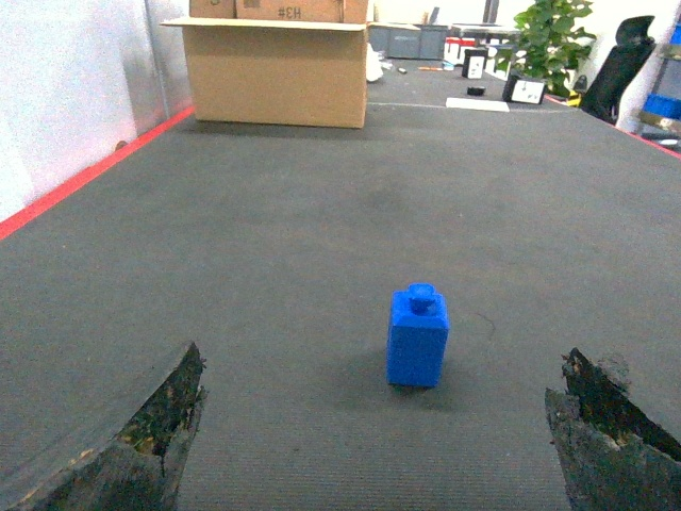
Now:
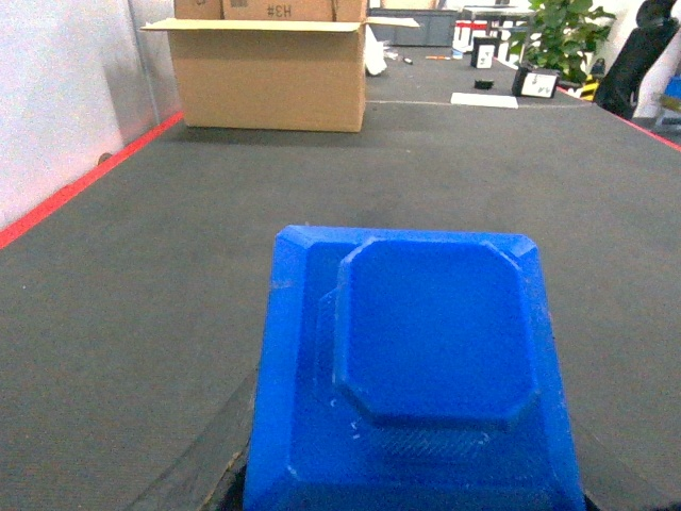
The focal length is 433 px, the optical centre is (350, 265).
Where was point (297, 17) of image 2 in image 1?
[306, 18]
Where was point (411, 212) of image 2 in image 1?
[417, 192]
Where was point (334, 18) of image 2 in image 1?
[341, 20]
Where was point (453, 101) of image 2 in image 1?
[448, 105]
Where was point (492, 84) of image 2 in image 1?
[483, 91]
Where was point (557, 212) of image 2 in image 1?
[551, 195]
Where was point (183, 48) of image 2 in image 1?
[197, 44]
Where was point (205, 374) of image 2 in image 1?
[244, 314]
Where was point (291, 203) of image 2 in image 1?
[305, 184]
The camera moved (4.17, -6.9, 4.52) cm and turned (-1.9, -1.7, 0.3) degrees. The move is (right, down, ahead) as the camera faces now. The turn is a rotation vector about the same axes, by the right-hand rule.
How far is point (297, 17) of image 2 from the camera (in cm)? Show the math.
Match in image 1: (306, 18)
Lens distortion: small
Without the rotation = (306, 18) rotated by (1.9, 1.7, -0.3) degrees = (317, -1)
Shift in x = 317 − 297 = 20 px
Pixels from centre = 317 − 350 = -33 px
Depth = (focal length × move right − pixels from centre × move ahead) / shift = (433 × 4.17 − (-33) × 4.52) / 20 = (1805.61 − (-149.16)) / 20 = 1954.77 / 20 = 97.7 cm
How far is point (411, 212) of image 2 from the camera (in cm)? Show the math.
Match in image 1: (417, 192)
Lens distortion: small
Without the rotation = (417, 192) rotated by (1.9, 1.7, -0.3) degrees = (430, 176)
Shift in y = 176 − 212 = -36 px
Pixels from centre = 176 − 265 = -89 px
Depth = (focal length × move down − pixels from centre × move ahead) / shift = (433 × (-6.9) − (-89) × 4.52) / (-36) = (-2987.7 − (-402.28)) / (-36) = -2585.42 / (-36) = 71.8 cm
